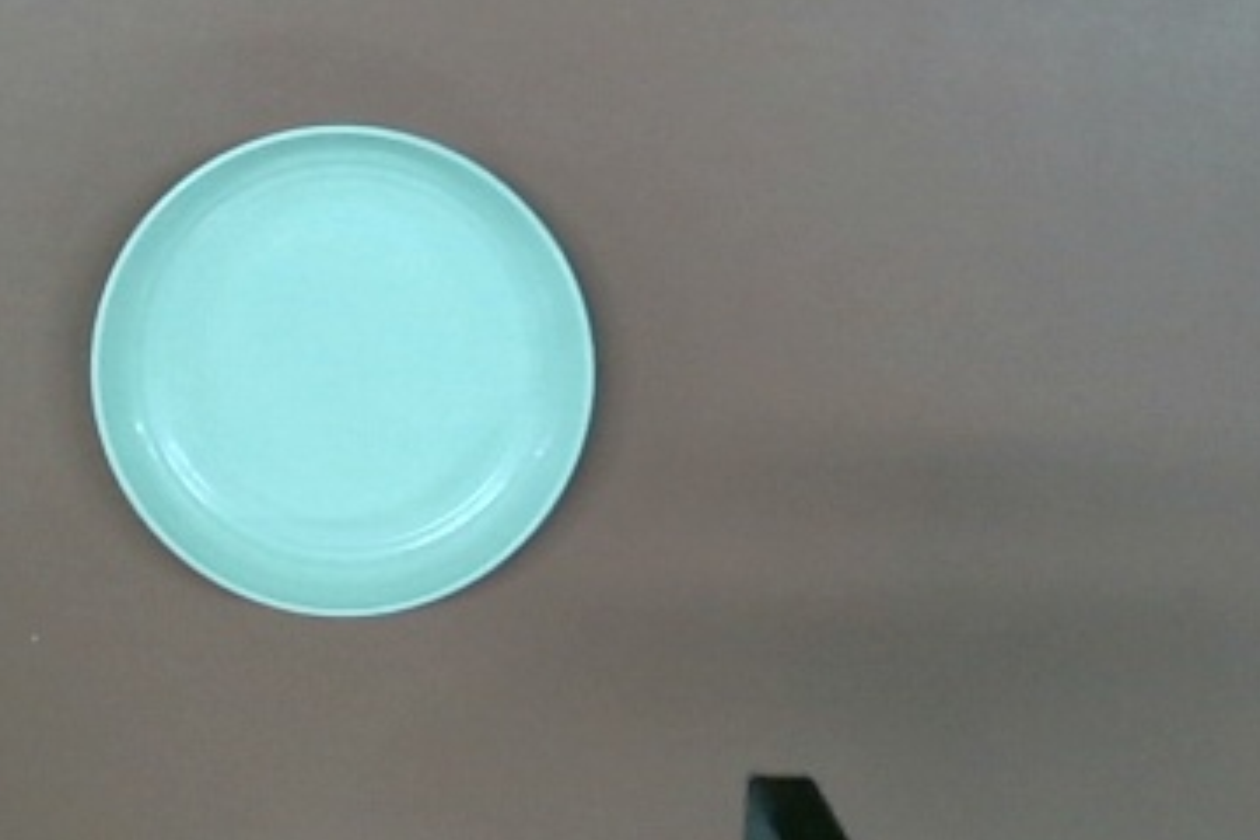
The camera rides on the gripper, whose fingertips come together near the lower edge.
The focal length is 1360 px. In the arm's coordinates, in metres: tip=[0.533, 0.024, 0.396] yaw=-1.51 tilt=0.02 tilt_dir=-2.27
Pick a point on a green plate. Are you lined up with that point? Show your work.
Green plate: pixel (344, 369)
Going straight down, the gripper lands at: (400, 335)
Error right in the picture ≈ -0.023 m
Error up in the picture ≈ -0.014 m
Picture right, in the arm's axes = (cos(yaw), sin(yaw)) = (cos(-1.51), sin(-1.51)) = (0.061, -0.998)
Picture up, in the arm's axes = (-sin(yaw), cos(yaw)) = (0.998, 0.061)
Move = error right × picture right + error up × picture up = -0.023 × (0.061, -0.998) + (-0.014) × (0.998, 0.061) = (-0.015, 0.022) m
Goal = tip + move = (0.533, 0.024) + (-0.015, 0.022) = (0.518, 0.046) m
Length of the move = √((-0.015)² + 0.022²) = 0.027 m
Lined up (within 0.02 m)? 0.027 ≥ 0.02, so no
